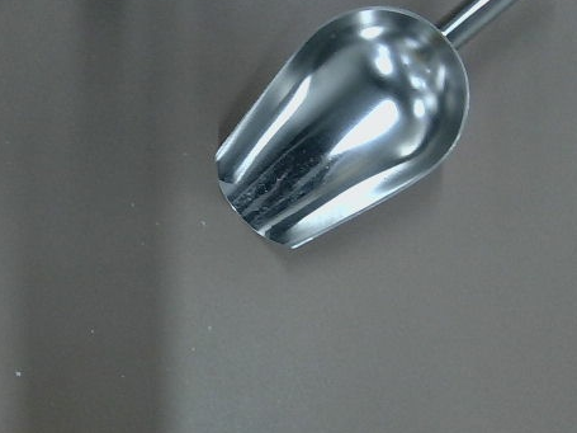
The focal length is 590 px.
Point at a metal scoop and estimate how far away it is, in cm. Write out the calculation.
Position in the image: (363, 112)
Opposite edges: (362, 9), (466, 112)
Size in pixels = √((466 - 362)² + (112 - 9)²) = 146 px
True size ≈ 7.8 cm
Depth = focal length × true size / size in pixels = 590 × 7.8 / 146 = 31.5 cm
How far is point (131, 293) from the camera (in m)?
0.353
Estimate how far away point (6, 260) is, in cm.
35.2
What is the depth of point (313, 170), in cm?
33.0
